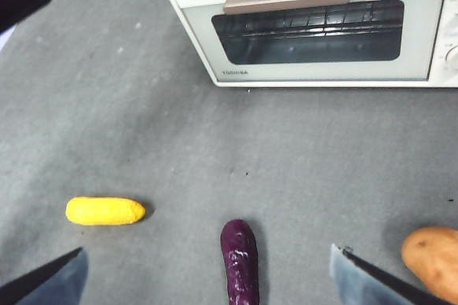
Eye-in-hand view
<question>gripper to the brown rounded potato at pixel (430, 249): go left or go right?</question>
<answer>right</answer>
<question>Give me the side offset to the eggplant at pixel (238, 247), measured from the fingertips. In cm, please. Leave out the unit. Count left as positive.</question>
<answer>-3.0</answer>
<question>if the hand moves 50 cm straight ahead, does it still fall short of the brown rounded potato at pixel (430, 249)
(yes/no)</question>
<answer>No</answer>
